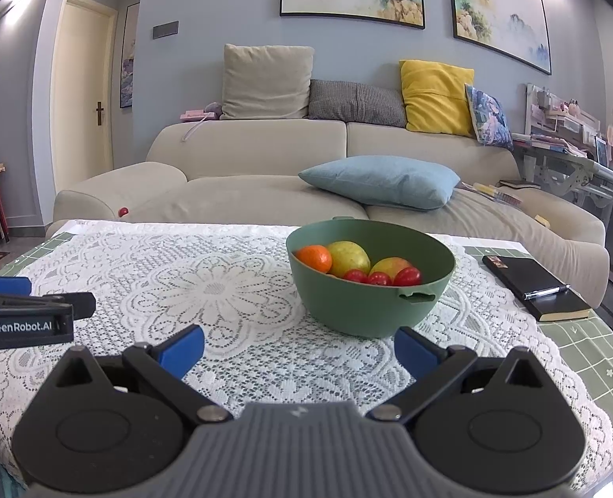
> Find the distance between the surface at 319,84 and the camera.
1.320 m
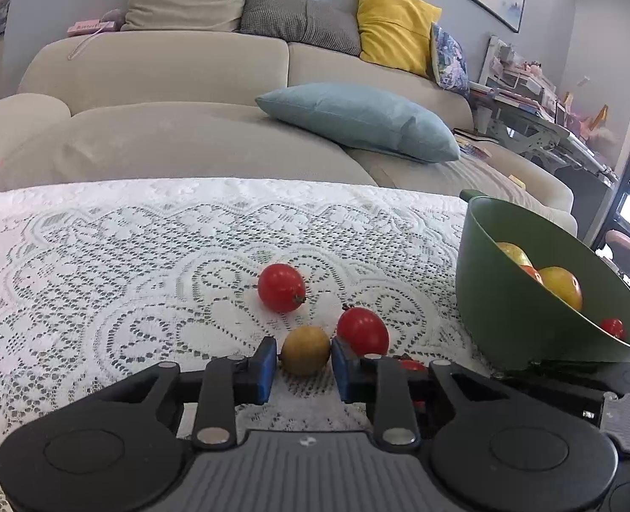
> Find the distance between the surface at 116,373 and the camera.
0.131 m
